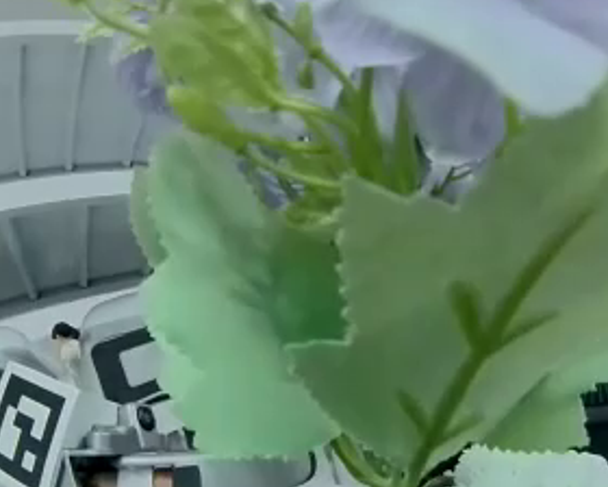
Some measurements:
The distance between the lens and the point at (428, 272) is 7.1 cm.
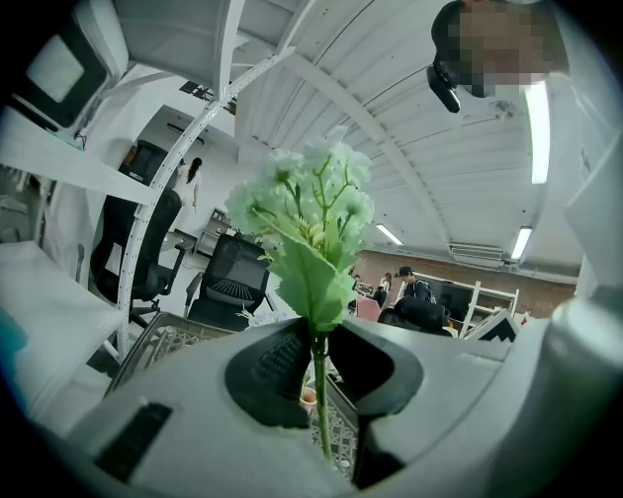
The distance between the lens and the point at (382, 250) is 441.8 cm.
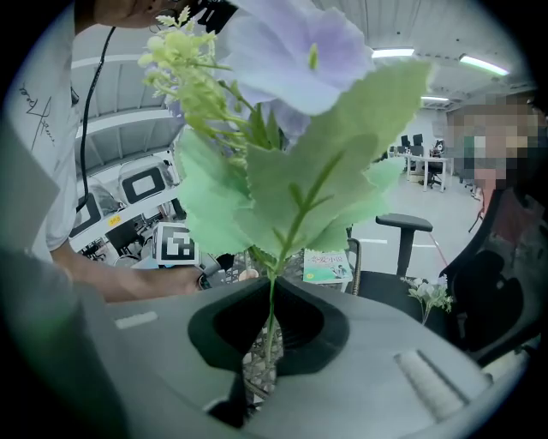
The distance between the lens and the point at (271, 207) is 7.7 cm.
